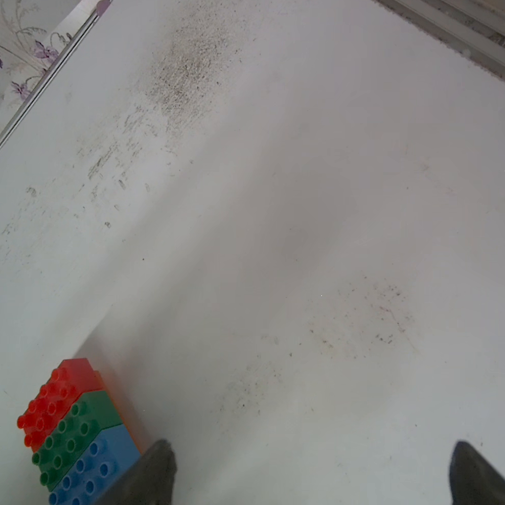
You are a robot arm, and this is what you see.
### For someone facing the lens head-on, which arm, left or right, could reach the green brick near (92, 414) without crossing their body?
right

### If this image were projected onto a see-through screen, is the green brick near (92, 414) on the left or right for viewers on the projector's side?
left

